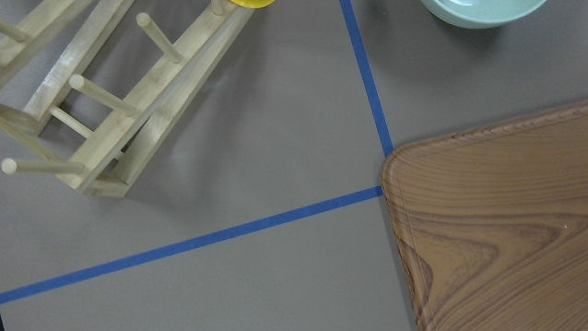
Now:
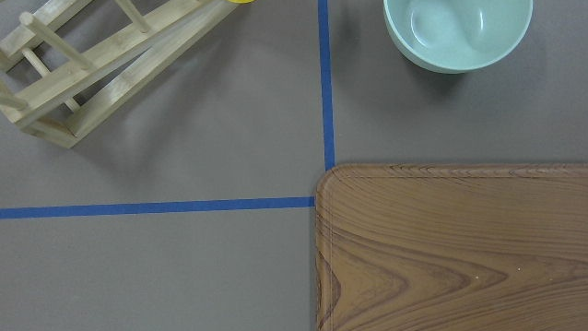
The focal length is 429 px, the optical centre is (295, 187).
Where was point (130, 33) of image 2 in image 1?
[164, 67]
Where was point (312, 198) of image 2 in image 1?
[379, 187]
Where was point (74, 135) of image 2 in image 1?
[125, 183]
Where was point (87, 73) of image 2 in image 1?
[133, 119]
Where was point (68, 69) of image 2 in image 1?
[114, 120]
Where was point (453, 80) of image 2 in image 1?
[494, 33]
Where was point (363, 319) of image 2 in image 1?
[461, 296]
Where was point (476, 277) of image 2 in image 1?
[565, 226]
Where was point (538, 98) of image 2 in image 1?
[583, 29]
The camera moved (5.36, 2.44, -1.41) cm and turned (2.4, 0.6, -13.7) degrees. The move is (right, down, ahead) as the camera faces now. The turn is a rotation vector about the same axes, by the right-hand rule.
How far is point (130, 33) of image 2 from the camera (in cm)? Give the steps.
Same point in image 1: (164, 67)
Lens distortion: small
With the camera's turn undone = (164, 67) rotated by (-2.4, -0.6, 13.7) degrees = (191, 58)
Shift in x = 191 - 130 = 61 px
Pixels from centre = 191 - 295 = -104 px
Depth = (focal length * move right - pixels from centre * move ahead) / shift = (429 * 5.36 - (-104) * (-1.41)) / 61 = (2299.44 - 146.64) / 61 = 2152.8 / 61 = 35.3 cm
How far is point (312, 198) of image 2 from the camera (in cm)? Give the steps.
Same point in image 1: (379, 187)
Lens distortion: small
With the camera's turn undone = (379, 187) rotated by (-2.4, -0.6, 13.7) degrees = (370, 224)
Shift in x = 370 - 312 = 58 px
Pixels from centre = 370 - 295 = 75 px
Depth = (focal length * move right - pixels from centre * move ahead) / shift = (429 * 5.36 - 75 * (-1.41)) / 58 = (2299.44 - (-105.75)) / 58 = 2405.19 / 58 = 41.5 cm
